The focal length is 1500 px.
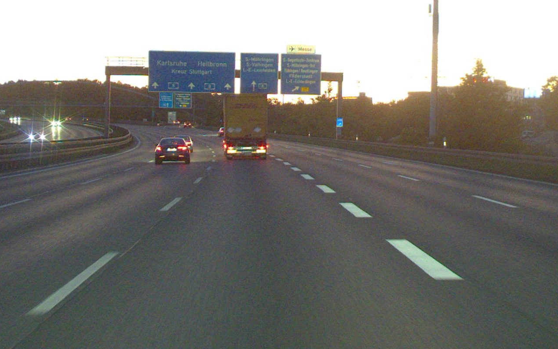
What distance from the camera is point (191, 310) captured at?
1274cm

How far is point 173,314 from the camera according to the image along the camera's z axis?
40.9 feet

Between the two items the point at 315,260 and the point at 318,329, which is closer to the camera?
the point at 318,329

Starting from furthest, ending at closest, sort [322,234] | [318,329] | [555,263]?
[322,234]
[555,263]
[318,329]

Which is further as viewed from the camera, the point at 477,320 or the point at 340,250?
the point at 340,250

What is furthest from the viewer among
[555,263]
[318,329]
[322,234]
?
[322,234]

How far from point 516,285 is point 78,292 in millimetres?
4262

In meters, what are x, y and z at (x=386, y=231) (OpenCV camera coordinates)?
(1.63, 0.86, 22.71)

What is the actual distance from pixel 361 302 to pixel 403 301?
18.6 inches

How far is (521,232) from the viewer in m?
22.5

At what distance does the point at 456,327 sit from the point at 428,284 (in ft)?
10.5

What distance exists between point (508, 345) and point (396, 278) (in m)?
4.84

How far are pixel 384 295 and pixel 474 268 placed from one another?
295cm

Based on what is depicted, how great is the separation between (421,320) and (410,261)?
17.8 feet

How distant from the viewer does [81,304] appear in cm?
1330

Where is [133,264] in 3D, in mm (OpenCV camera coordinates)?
(-1664, 1027, 17170)

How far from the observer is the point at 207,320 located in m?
12.1

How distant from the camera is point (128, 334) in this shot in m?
11.3

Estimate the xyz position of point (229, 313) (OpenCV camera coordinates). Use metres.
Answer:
(-0.41, 1.15, 12.42)

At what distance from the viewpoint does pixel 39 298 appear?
13.7 meters

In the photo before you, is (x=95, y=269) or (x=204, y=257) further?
(x=204, y=257)

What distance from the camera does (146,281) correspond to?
15089mm

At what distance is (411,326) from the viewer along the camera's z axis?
1177 centimetres
